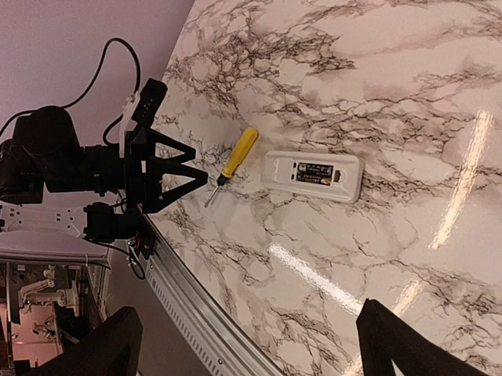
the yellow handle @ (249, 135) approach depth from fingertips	12.2 inches
